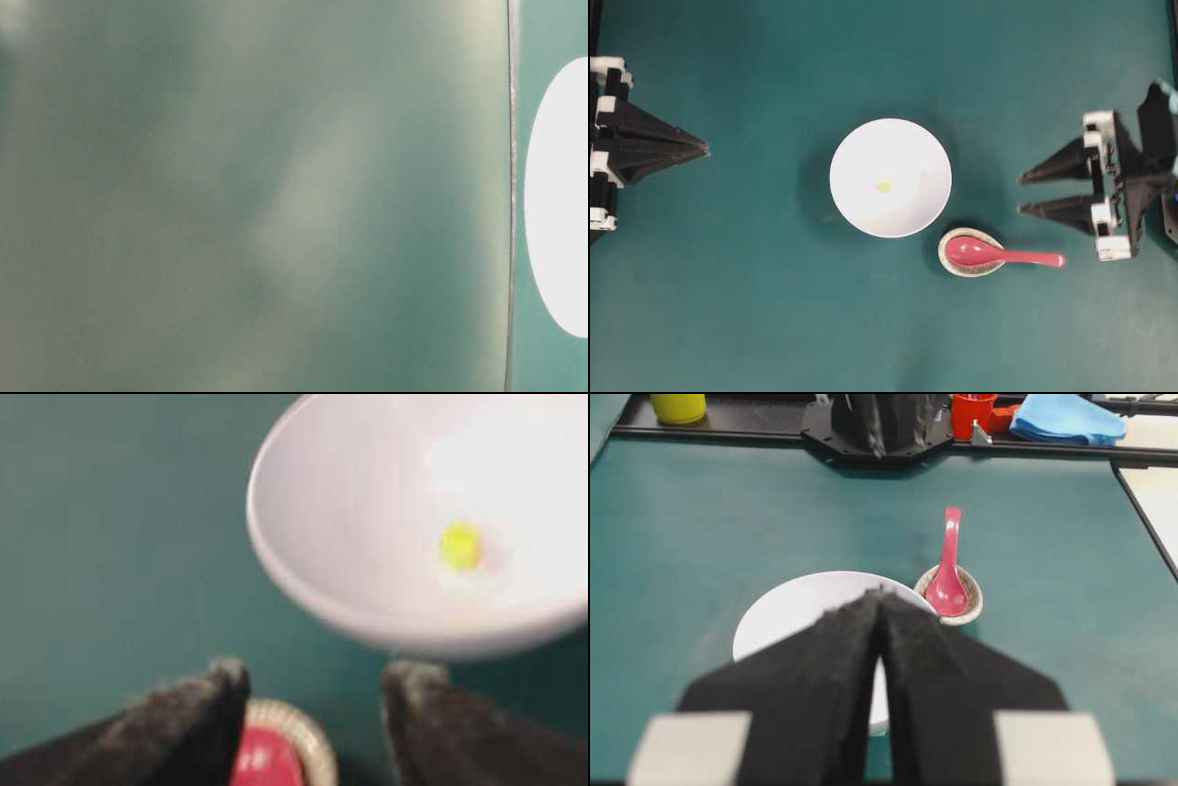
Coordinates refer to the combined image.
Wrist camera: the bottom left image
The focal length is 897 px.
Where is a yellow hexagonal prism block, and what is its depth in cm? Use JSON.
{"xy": [461, 546], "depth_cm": 35.0}
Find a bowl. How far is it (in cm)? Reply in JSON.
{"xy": [348, 546], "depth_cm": 35.8}
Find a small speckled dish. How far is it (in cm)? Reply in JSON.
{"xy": [311, 778], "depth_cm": 30.1}
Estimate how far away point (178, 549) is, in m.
0.413
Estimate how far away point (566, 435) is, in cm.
35.6
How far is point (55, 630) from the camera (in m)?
0.397
